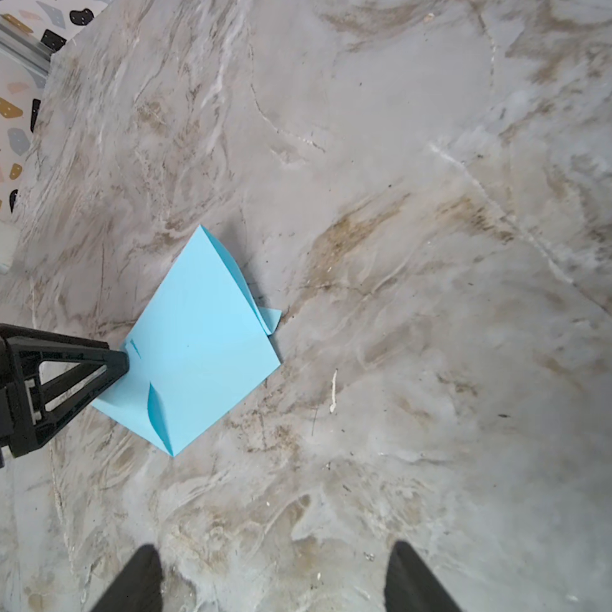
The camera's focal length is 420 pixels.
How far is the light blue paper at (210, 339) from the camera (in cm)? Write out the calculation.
True size ≈ 12.2 cm
Edges: (146, 439), (246, 283)
Size in the image = √((246 - 146)² + (439 - 283)²) = 185 px
Distance = focal length × true size / size in the image = 420 × 12.2 / 185 = 27.7 cm
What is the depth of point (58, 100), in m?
0.597
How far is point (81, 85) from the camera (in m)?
0.545
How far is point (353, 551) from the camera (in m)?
0.180
